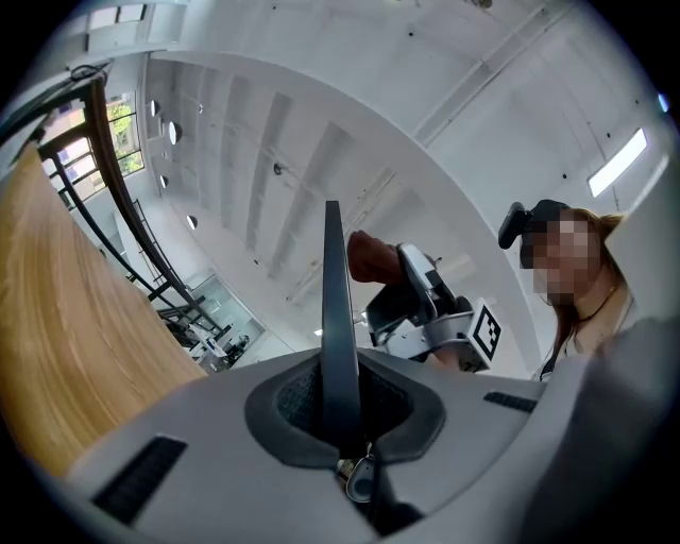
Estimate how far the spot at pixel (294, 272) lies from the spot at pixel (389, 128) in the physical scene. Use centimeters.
About 469.4 cm.

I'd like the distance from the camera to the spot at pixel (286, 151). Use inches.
About 111.5 in.

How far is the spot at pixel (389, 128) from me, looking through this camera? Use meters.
About 0.753 m.

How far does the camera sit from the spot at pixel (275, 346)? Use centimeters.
About 542.8 cm.

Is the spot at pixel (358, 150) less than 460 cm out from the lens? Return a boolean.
True

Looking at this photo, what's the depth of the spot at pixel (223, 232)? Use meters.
About 5.732 m.

